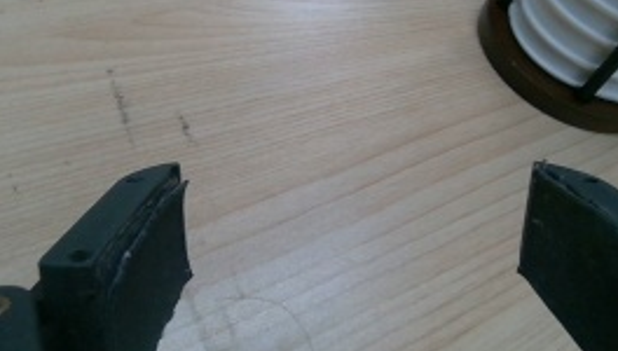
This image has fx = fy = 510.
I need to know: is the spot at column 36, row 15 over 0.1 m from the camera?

Yep

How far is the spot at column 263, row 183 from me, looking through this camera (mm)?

193 mm

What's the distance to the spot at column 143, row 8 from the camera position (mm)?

230 mm

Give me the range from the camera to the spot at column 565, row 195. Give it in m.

0.087 m

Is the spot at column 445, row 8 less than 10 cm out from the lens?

Nope

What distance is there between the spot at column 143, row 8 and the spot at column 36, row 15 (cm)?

4.5 cm

